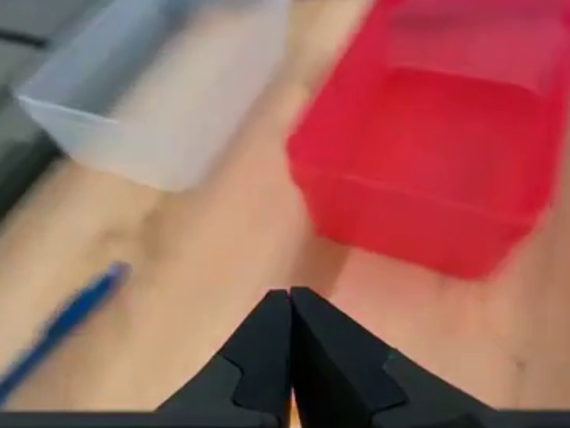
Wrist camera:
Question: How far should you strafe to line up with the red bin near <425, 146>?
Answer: Right 0.112 m.

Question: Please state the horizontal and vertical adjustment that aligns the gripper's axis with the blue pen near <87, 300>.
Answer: Left 0.099 m; down 0.090 m.

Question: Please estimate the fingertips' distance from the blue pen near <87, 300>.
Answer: 0.214 m.

